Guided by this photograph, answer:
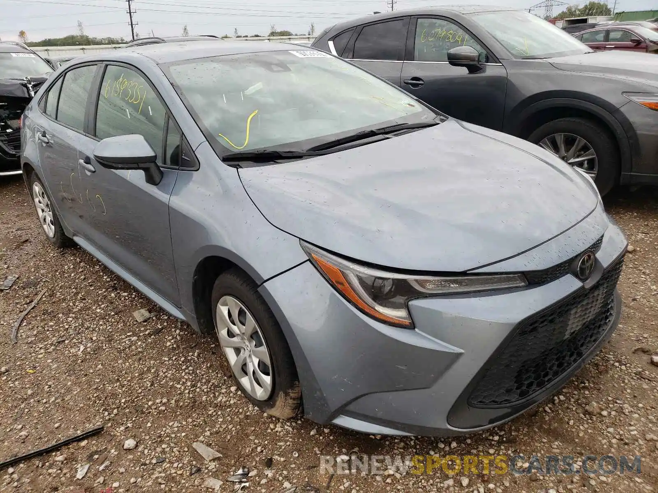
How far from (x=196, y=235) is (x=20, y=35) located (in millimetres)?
73697

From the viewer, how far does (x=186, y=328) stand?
3.09m

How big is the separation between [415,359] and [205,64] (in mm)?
1993

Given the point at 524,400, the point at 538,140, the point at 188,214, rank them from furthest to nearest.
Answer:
1. the point at 538,140
2. the point at 188,214
3. the point at 524,400

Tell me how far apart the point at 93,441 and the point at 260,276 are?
1169mm

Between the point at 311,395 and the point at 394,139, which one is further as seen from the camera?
the point at 394,139

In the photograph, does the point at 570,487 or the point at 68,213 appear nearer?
the point at 570,487

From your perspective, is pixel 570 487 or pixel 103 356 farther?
pixel 103 356

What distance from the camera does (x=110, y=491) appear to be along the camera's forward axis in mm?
2012

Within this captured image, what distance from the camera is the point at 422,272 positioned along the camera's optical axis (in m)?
1.69

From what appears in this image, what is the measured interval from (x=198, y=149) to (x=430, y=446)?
1.64 metres

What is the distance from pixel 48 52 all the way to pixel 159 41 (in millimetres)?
39428

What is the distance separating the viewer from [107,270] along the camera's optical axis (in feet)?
12.9

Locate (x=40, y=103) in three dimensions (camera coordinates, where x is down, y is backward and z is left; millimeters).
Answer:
(-1150, -4055, 2318)

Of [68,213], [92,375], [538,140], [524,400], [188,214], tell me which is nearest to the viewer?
[524,400]

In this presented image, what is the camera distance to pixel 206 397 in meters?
2.49

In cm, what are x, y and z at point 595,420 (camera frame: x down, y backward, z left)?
(73, -211, -112)

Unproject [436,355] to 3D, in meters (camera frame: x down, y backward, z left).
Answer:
(0.36, -1.65, -0.35)

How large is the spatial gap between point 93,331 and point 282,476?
5.80 feet

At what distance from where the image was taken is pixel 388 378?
1.71m

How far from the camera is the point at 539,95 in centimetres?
423

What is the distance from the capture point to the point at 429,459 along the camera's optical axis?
201 centimetres

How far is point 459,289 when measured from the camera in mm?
1685
